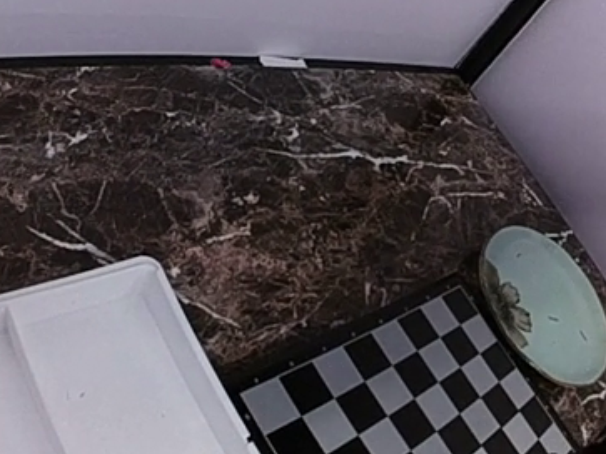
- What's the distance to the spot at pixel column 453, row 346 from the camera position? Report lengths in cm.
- 48.0 centimetres
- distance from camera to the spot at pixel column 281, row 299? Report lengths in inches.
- 17.8 inches
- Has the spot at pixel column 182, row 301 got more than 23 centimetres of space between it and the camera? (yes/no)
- Yes
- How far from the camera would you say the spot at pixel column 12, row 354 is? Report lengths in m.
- 0.325 metres
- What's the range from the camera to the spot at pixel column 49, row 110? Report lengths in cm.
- 44.9 centimetres
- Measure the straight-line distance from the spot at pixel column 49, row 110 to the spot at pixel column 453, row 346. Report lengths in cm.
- 40.1 centimetres
